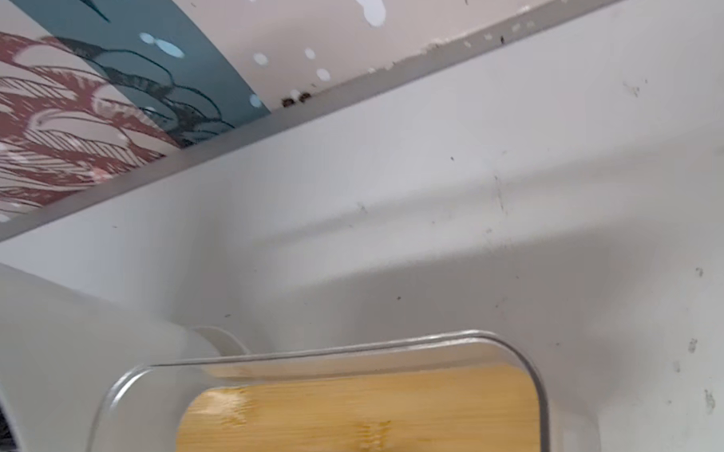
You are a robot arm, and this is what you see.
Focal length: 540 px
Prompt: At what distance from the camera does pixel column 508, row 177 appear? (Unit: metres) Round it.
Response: About 0.30 m

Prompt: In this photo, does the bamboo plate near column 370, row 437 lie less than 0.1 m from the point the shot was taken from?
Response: No

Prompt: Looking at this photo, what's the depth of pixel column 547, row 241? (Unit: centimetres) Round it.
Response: About 27 cm

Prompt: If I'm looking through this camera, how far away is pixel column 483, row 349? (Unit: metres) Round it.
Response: About 0.19 m

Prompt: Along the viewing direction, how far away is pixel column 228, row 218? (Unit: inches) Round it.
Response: About 16 in

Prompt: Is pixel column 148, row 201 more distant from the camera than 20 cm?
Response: Yes

